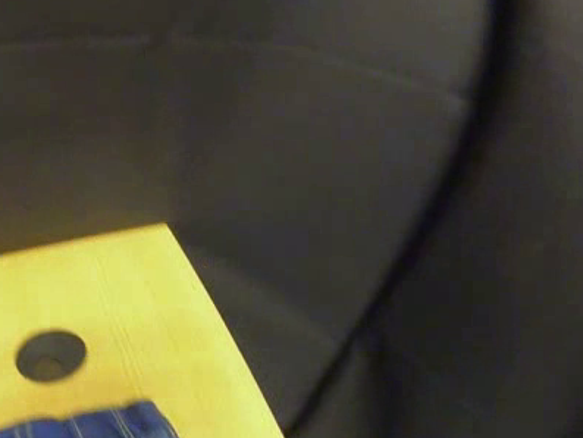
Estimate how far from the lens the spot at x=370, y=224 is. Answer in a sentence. From where the picture was taken, the spot at x=370, y=224 is about 464 mm away.
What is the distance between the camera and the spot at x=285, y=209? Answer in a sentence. The camera sees the spot at x=285, y=209 at a depth of 440 mm.
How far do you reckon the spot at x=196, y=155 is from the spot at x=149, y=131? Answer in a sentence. The straight-line distance between the spot at x=196, y=155 and the spot at x=149, y=131 is 48 mm.
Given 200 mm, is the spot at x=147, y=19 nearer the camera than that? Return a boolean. False
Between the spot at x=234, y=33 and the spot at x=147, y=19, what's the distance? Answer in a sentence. The direct distance between the spot at x=234, y=33 and the spot at x=147, y=19 works out to 66 mm.
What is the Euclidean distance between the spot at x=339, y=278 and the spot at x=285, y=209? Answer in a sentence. A straight line from the spot at x=339, y=278 to the spot at x=285, y=209 would be 102 mm long.
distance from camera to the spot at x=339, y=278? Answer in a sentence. The camera is separated from the spot at x=339, y=278 by 483 mm.
